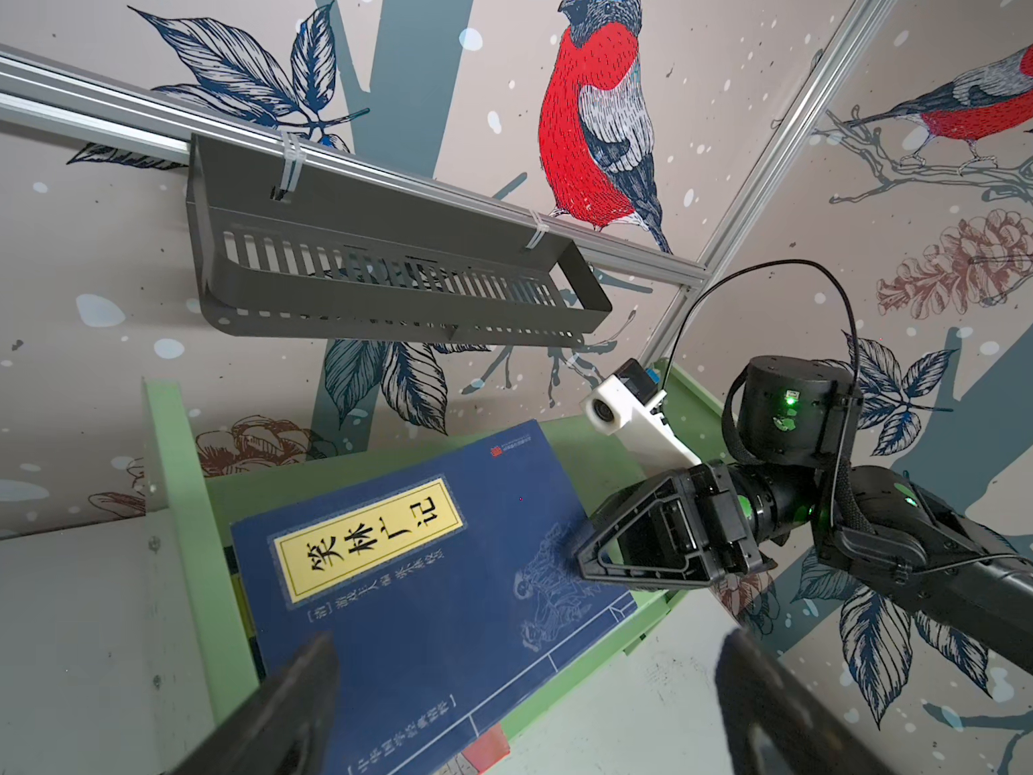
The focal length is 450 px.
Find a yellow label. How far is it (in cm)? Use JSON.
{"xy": [338, 548], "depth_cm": 22.1}
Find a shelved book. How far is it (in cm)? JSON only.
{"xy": [423, 562], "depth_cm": 23.5}
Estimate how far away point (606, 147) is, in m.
0.605
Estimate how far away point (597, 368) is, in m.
0.918
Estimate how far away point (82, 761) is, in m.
0.362
